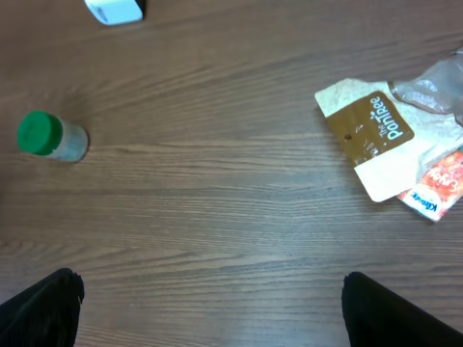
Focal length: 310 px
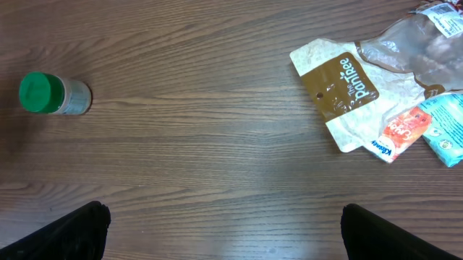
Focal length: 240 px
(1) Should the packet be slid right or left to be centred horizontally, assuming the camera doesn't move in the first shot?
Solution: left
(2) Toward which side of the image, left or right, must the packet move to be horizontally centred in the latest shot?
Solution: left
